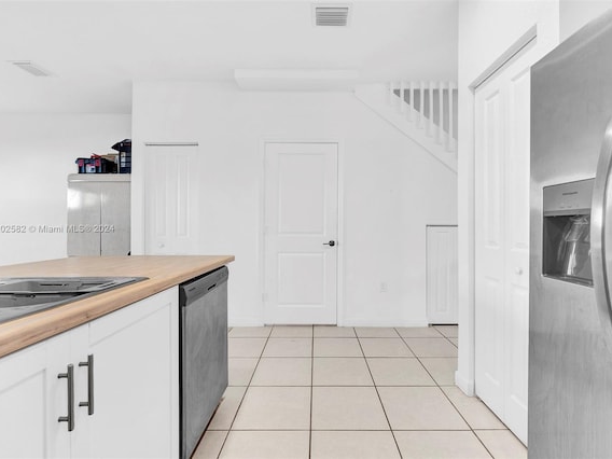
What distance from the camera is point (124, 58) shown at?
3745 mm

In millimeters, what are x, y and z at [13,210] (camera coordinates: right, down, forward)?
(-4213, -272, 5503)

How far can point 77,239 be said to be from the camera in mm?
4650

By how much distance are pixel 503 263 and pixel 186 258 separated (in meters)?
1.94

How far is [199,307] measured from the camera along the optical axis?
6.01ft

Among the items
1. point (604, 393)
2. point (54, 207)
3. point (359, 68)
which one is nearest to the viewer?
point (604, 393)

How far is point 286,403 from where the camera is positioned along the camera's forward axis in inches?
94.3

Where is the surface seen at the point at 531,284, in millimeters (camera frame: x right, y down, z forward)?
(810, 199, 1288)

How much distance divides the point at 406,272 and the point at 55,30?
4117mm

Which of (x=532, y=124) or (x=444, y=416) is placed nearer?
(x=532, y=124)

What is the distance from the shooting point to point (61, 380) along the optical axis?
2.73ft

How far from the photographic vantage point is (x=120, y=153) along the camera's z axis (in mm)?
4663

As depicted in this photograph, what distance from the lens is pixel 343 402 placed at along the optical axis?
2.39 m

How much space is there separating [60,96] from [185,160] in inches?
75.9

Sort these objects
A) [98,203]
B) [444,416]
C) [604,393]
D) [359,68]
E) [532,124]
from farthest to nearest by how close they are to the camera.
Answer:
[98,203], [359,68], [444,416], [532,124], [604,393]

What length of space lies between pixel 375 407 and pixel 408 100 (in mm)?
3679

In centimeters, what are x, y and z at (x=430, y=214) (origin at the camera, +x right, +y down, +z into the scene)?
(146, -17, 426)

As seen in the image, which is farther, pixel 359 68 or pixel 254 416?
pixel 359 68

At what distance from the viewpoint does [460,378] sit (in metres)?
2.57

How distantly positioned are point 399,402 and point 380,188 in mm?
2509

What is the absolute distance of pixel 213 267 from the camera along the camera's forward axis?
210 centimetres

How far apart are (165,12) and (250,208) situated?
6.86ft

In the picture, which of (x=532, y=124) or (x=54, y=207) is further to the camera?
(x=54, y=207)
